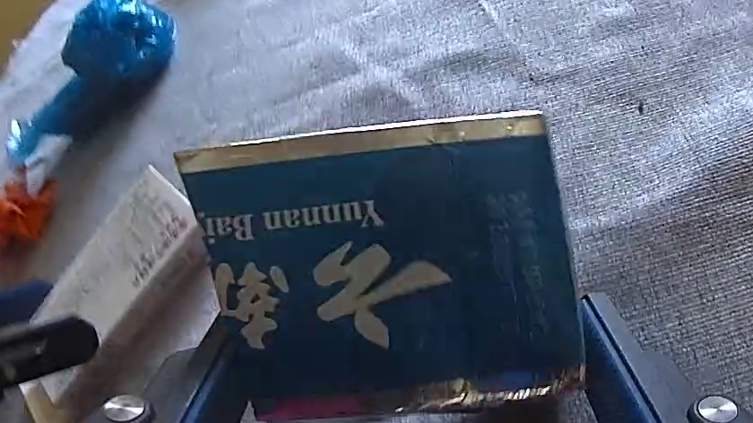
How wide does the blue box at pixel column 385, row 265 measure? ~6.5 centimetres
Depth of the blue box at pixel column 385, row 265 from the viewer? ~9.4 centimetres
